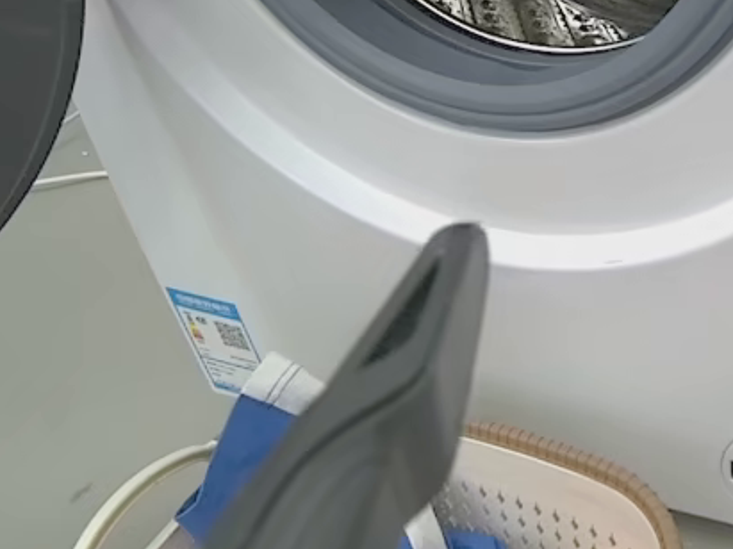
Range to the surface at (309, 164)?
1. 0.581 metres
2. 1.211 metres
1.
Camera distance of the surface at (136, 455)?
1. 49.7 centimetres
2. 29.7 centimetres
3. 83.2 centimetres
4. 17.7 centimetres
3.
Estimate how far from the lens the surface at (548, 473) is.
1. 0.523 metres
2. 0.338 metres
1.
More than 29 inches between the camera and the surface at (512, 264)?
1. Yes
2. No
2.
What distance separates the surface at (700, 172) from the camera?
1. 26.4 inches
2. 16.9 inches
2.
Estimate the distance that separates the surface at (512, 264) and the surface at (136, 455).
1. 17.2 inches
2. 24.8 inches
1.
